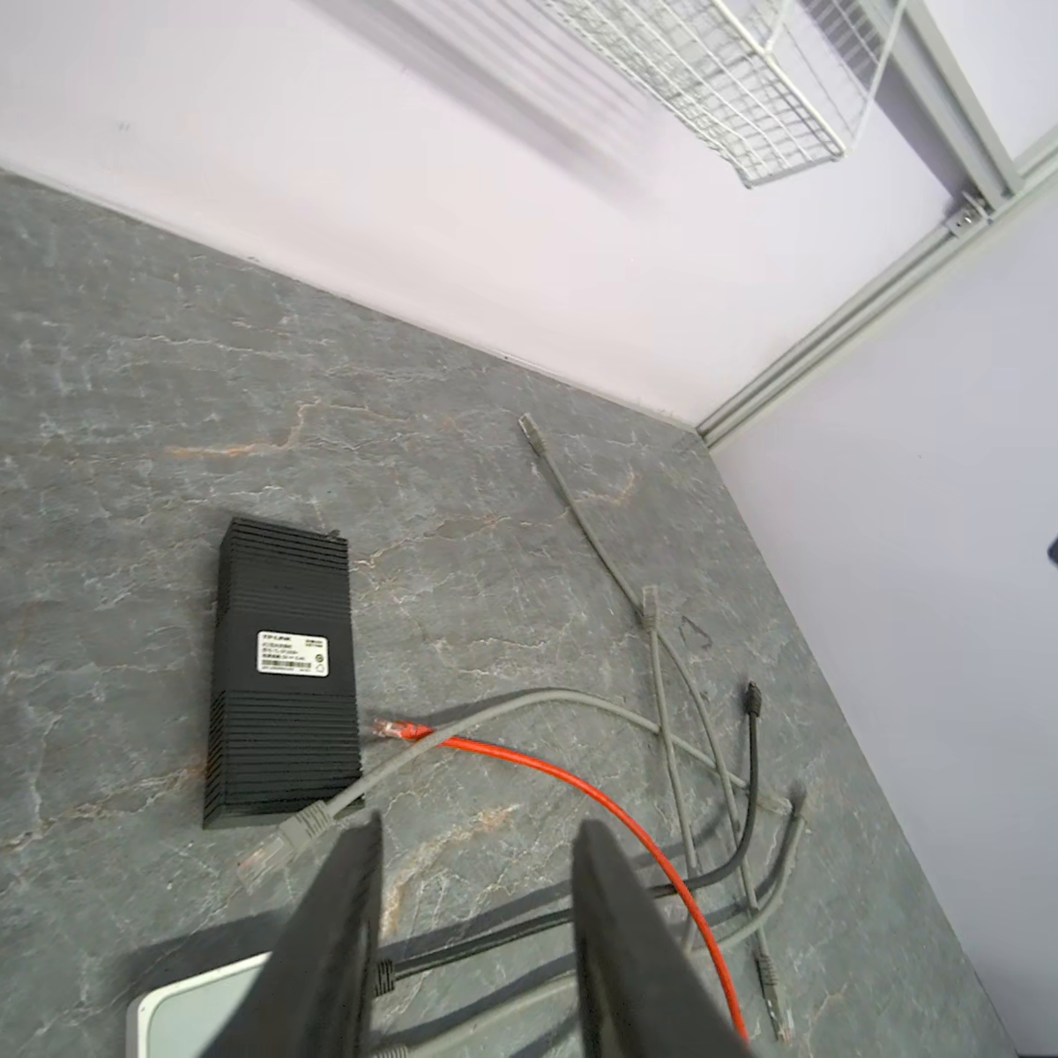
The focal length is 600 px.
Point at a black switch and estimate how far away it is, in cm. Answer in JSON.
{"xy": [282, 676], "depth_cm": 29.2}
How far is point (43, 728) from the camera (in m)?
0.249
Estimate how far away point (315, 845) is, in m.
0.287
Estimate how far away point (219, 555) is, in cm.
31.8
